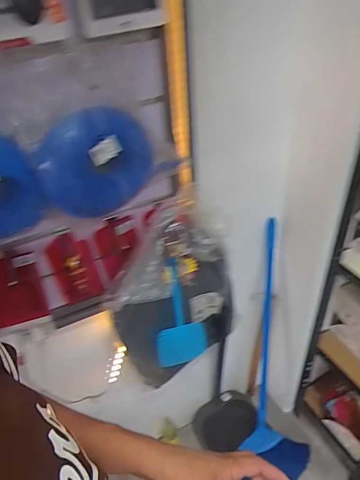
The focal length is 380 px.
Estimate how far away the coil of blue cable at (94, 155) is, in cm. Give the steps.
Opposite edges: (34, 160), (154, 160)
Real size: about 19.8 cm
Apparent size = 154 - 34 = 120 px
Distance = focal length * real size / apparent size = 380 * 19.8 / 120 = 62.7 cm
